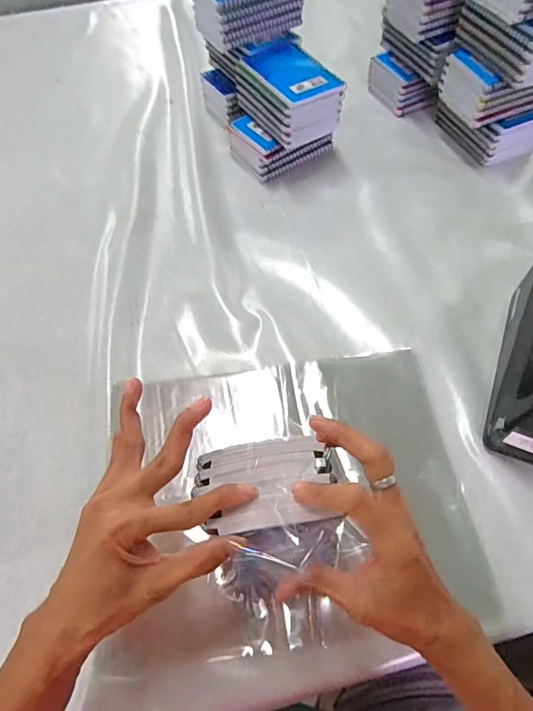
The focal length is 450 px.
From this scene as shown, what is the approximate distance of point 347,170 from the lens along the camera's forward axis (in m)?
0.659

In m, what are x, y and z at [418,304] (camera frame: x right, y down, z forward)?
(0.176, -0.059, 0.522)

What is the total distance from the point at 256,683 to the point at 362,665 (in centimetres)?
8.6

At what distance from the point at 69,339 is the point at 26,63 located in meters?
0.713

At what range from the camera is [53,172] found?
0.696 metres

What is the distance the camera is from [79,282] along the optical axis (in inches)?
22.04

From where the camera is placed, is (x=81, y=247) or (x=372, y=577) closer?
(x=372, y=577)

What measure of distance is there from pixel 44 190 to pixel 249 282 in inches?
14.49

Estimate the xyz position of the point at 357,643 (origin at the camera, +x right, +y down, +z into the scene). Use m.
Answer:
(0.073, 0.232, 0.363)

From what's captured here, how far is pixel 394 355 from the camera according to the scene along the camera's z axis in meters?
0.490

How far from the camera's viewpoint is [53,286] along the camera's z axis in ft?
1.835

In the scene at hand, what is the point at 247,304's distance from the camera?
0.529 metres

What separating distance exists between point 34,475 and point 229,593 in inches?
8.87

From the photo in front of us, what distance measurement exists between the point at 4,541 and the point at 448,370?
464mm

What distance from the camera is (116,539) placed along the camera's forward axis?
10.07 inches

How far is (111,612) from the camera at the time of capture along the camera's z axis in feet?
0.850

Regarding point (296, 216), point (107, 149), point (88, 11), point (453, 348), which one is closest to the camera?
point (453, 348)

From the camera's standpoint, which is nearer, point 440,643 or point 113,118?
point 440,643

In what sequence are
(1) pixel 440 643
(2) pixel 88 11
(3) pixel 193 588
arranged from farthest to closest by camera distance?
(2) pixel 88 11, (3) pixel 193 588, (1) pixel 440 643

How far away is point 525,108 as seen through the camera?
622mm

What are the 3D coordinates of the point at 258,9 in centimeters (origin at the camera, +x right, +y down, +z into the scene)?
(-1.1, -47.3, 61.5)

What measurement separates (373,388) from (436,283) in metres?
0.161

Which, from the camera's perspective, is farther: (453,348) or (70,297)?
(70,297)
